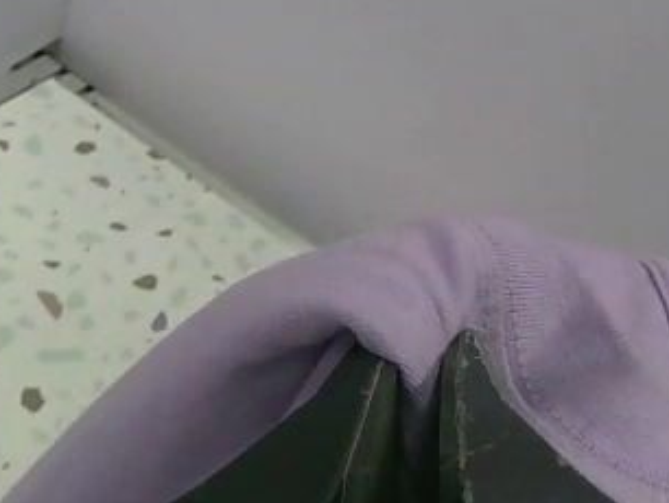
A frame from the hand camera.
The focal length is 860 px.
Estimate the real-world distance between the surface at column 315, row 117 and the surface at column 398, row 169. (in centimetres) 8.9 cm
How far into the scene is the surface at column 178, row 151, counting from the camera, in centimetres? 82.7 cm
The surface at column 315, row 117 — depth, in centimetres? 77.6 cm
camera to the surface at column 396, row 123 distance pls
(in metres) 0.739 m
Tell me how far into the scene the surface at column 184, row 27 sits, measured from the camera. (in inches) 31.1 in
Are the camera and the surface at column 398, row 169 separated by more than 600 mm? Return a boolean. true
